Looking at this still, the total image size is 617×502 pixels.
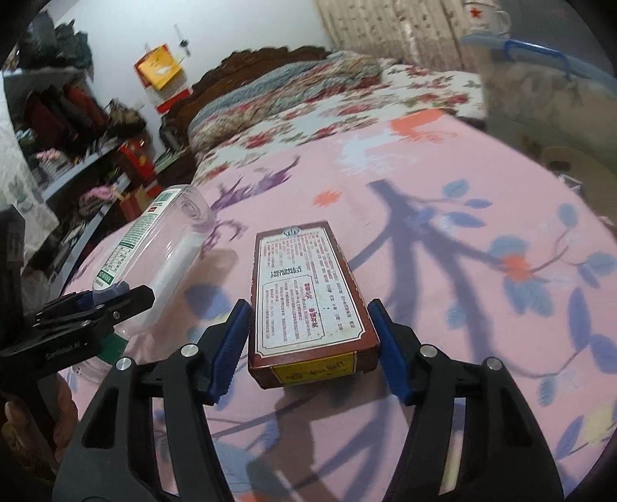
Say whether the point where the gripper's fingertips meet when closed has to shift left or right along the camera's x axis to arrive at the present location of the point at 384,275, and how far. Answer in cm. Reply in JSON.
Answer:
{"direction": "right", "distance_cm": 5.7}

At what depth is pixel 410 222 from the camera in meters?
0.205

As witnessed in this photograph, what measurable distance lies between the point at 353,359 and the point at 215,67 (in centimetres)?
247.7

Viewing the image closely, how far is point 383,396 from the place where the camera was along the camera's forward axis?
11.4cm

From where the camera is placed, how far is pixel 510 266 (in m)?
0.135

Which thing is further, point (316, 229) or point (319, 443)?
point (316, 229)

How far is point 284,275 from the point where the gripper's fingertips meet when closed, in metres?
0.026

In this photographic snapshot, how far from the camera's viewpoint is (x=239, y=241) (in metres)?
0.272

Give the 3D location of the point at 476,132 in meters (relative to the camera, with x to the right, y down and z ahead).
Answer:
(0.289, -0.199, 0.296)

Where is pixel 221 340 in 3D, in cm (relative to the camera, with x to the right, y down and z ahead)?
(-3.2, 3.4, 8.1)

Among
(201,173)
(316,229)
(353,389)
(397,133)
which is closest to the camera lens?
(353,389)

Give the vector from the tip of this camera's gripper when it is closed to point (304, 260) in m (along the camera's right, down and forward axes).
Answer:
(-0.003, -0.030, 0.009)

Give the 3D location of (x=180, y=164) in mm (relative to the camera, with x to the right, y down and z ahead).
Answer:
(-1024, -677, 1639)

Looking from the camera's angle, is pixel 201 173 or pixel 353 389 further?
pixel 201 173

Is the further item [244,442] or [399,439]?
[244,442]

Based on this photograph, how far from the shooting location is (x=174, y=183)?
5.606 ft

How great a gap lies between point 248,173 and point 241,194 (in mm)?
102

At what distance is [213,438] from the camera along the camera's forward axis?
11.8 centimetres

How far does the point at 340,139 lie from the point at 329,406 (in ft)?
1.481

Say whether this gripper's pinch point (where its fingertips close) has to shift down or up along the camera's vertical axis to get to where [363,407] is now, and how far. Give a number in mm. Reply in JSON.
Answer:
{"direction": "down", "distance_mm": 56}

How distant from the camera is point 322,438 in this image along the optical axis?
0.349 feet

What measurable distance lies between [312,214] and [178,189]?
144 millimetres

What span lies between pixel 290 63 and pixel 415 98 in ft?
5.253

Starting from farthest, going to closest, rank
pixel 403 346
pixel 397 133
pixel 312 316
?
pixel 397 133
pixel 312 316
pixel 403 346

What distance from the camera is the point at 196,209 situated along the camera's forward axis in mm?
198

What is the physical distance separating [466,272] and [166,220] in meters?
0.242

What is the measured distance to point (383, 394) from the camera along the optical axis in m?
0.115
